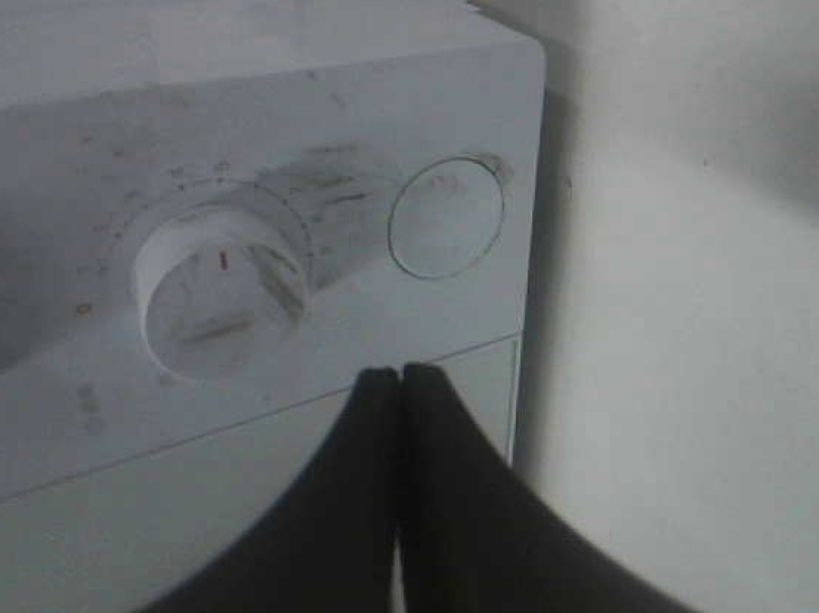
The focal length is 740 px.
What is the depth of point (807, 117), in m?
0.149
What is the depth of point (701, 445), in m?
0.194
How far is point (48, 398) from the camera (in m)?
0.169
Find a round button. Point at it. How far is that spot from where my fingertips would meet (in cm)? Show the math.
Where the fingertips would meet: pixel (396, 422), depth ≈ 12.0 cm
Round button: pixel (444, 217), depth ≈ 19.8 cm
Ahead = object depth - fingertip depth = 19.8 - 12.0 = 7.8 cm
Right of the fingertips ≈ 1.3 cm
Down from the fingertips ≈ -3.5 cm
Straight-line distance = sqrt(ahead^2 + right^2 + down^2) = sqrt(7.8^2 + 1.3^2 + (-3.5)^2) = 8.6 cm
